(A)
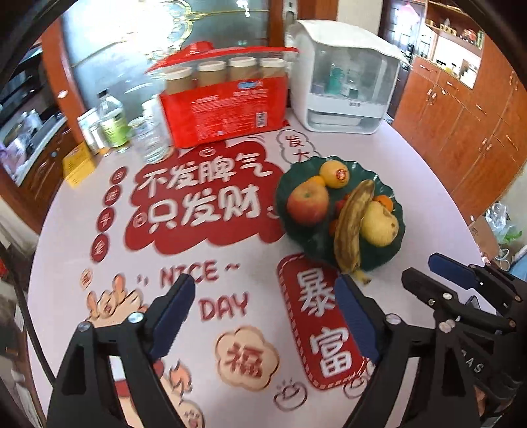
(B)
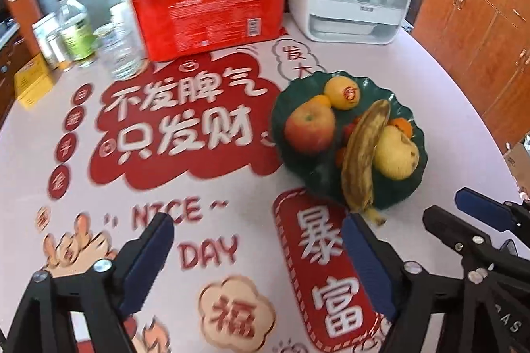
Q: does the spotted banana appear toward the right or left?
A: right
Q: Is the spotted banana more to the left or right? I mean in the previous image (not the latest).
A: right
